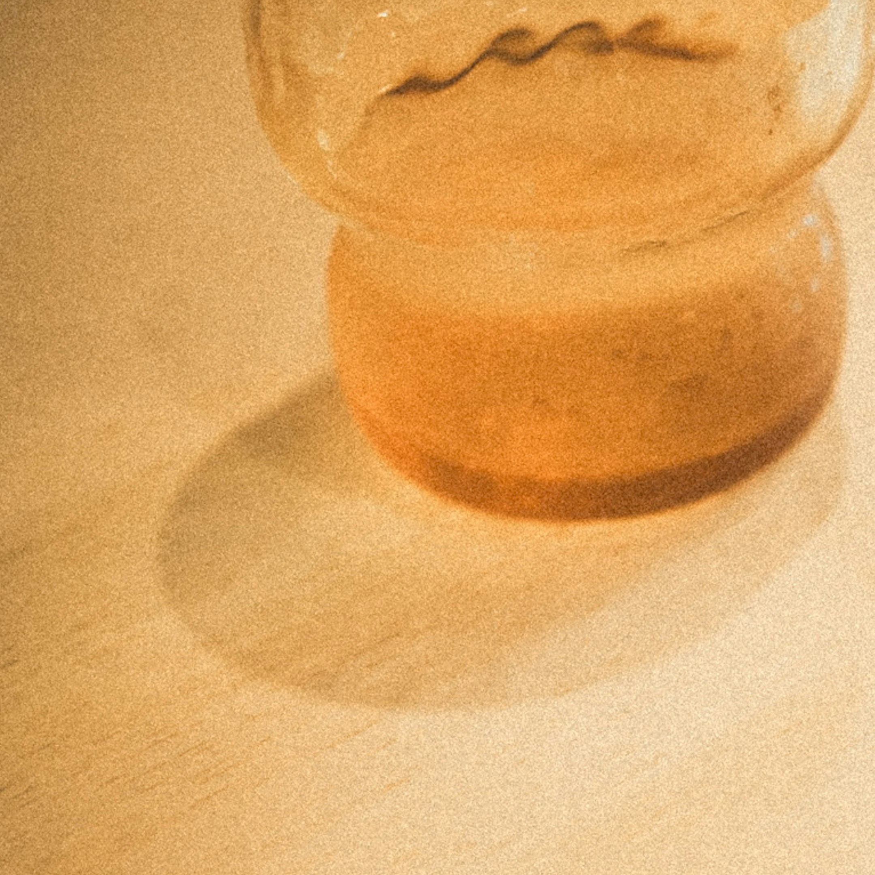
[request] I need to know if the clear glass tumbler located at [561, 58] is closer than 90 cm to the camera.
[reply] Yep
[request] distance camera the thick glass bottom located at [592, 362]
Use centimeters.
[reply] Approximately 32 cm.
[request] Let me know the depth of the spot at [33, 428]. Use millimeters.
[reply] Estimated at 355 mm.
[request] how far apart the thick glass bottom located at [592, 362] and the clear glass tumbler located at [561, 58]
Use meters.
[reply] I get 0.05 m.
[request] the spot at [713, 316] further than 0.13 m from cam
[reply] Yep
